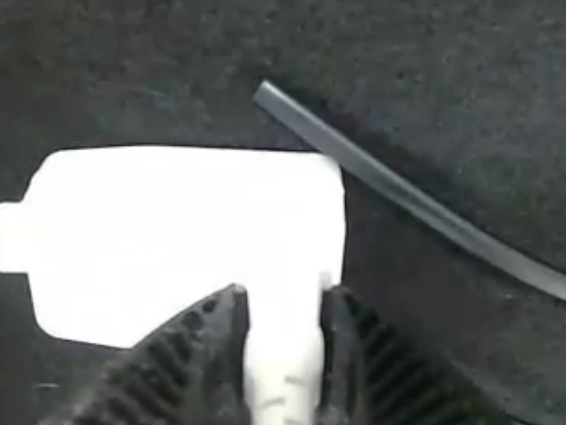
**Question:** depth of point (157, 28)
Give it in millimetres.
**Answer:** 114 mm or so.

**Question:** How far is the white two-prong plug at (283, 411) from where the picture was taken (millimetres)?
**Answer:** I'd say 119 mm.

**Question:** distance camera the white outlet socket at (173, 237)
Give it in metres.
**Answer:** That's 0.134 m.

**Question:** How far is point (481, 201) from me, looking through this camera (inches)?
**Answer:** It's roughly 4.9 in from the lens.

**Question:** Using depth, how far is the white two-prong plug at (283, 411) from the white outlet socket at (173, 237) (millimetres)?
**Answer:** 35 mm

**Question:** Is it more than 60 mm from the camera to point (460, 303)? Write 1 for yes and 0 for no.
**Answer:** 1

